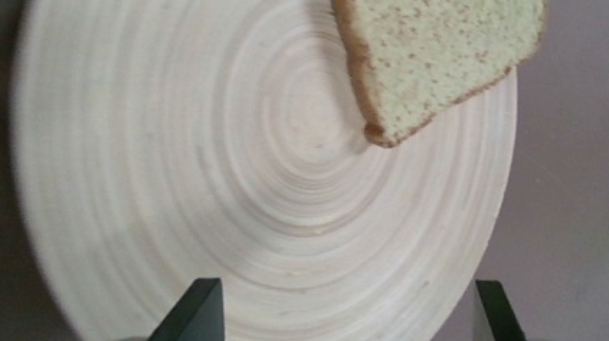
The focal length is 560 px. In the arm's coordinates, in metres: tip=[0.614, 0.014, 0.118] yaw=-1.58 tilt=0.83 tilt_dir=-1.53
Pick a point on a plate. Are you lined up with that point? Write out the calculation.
Plate: at (176, 123)
Going straight down, the gripper lands at: (181, 257)
Offset right in the picture ~ 0.000 m
Offset up in the picture ~ 0.056 m
Picture right, in the arm's axes = (cos(yaw), sin(yaw)) = (cos(-1.58), sin(-1.58)) = (-0.009, -1.000)
Picture up, in the arm's axes = (-sin(yaw), cos(yaw)) = (1.000, -0.009)
Move = offset right * picture right + offset up * picture up = 0.000 * (-0.009, -1.000) + 0.056 * (1.000, -0.009) = (0.056, -0.001) m
Goal = tip + move = (0.614, 0.014) + (0.056, -0.001) = (0.670, 0.013) m
Distance to move = sqrt(0.056**2 + (-0.001)**2) = 0.056 m
Lined up (within 0.02 m)? 0.056 >= 0.02, so no
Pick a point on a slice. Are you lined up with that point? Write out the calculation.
Slice: at (435, 19)
Going straight down, the gripper lands at: (181, 257)
Offset right in the picture ~ 0.145 m
Offset up in the picture ~ 0.105 m
Picture right, in the arm's axes = (cos(yaw), sin(yaw)) = (cos(-1.58), sin(-1.58)) = (-0.009, -1.000)
Picture up, in the arm's axes = (-sin(yaw), cos(yaw)) = (1.000, -0.009)
Move = offset right * picture right + offset up * picture up = 0.145 * (-0.009, -1.000) + 0.105 * (1.000, -0.009) = (0.104, -0.146) m
Goal = tip + move = (0.614, 0.014) + (0.104, -0.146) = (0.718, -0.132) m
Distance to move = sqrt(0.104**2 + (-0.146)**2) = 0.179 m
Lined up (within 0.02 m)? 0.179 >= 0.02, so no
